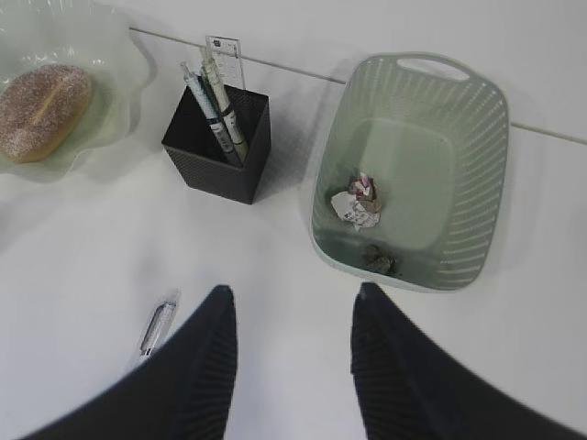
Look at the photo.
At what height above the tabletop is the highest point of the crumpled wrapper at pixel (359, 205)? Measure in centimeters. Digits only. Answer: 3
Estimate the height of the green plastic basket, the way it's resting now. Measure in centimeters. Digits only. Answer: 8
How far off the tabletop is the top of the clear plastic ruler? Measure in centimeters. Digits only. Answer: 15
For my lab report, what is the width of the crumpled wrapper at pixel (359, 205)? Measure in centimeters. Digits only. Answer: 4
